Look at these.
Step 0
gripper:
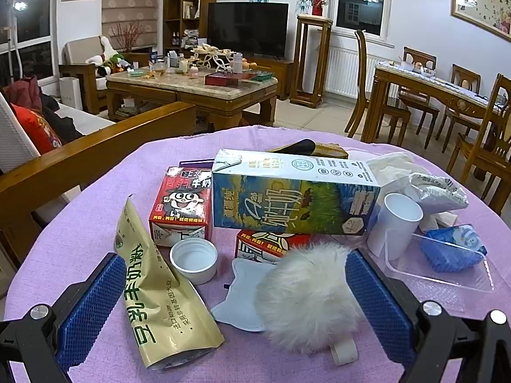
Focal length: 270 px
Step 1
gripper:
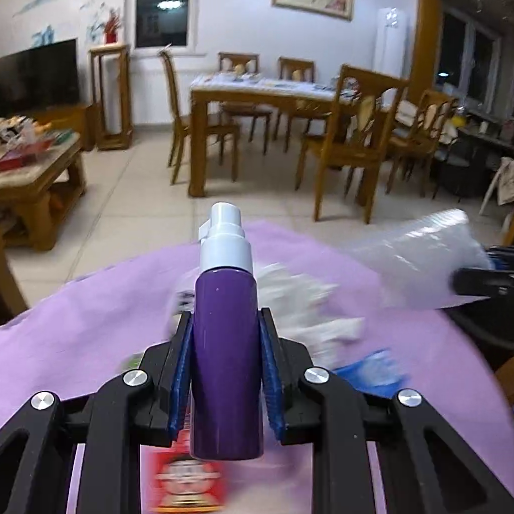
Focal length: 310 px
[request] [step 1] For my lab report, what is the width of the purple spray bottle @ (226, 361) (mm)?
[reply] 23 millimeters
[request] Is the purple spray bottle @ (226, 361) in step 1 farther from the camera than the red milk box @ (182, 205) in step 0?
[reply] no
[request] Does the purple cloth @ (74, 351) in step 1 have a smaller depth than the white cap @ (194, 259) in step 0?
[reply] no
